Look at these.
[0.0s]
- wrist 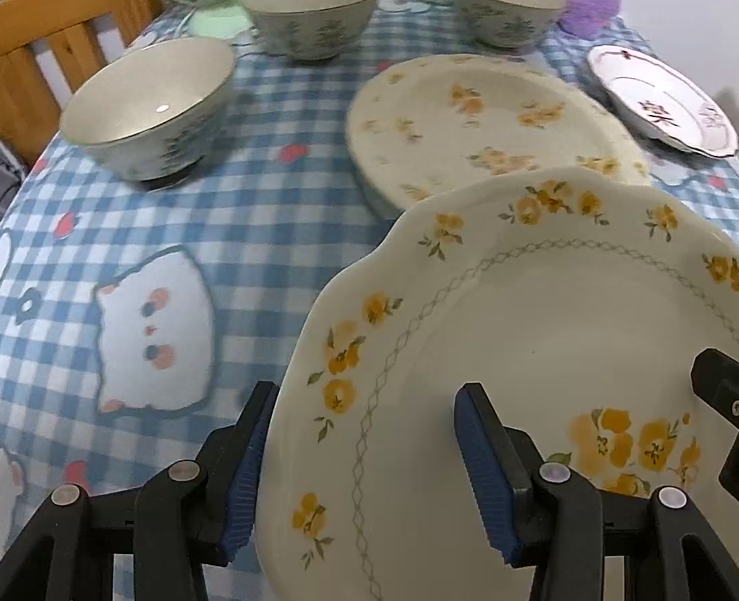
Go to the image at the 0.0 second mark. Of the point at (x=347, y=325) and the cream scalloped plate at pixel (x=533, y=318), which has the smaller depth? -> The point at (x=347, y=325).
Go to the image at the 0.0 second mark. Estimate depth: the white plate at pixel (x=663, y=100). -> Approx. 12.7 in.
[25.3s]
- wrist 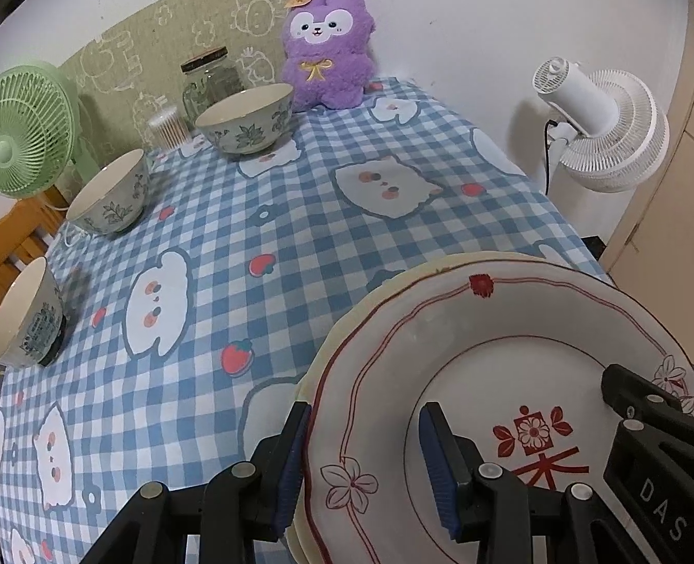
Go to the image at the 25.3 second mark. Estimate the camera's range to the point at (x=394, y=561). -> Approx. 2.8 in.
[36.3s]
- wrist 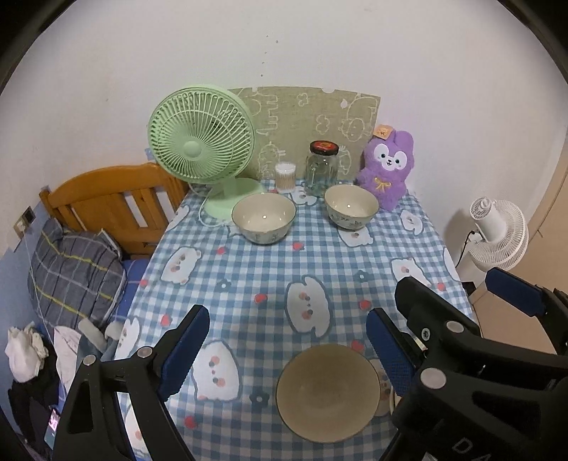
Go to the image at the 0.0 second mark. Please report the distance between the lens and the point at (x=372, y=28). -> Approx. 14.9 in.
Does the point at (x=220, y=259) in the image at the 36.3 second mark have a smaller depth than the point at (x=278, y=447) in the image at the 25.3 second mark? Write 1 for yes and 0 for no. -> 0
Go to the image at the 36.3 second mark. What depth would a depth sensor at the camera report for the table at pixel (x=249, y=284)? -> Approx. 15.5 in.
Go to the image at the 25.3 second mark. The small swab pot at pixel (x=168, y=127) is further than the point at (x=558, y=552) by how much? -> Approx. 14.4 in.
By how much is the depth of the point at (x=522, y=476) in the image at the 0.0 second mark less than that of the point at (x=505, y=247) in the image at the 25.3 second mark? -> 5.5 in.
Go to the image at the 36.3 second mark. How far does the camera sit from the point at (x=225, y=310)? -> Approx. 14.0 in.
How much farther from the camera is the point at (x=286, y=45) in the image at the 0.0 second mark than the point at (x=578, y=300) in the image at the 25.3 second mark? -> 6.9 in.
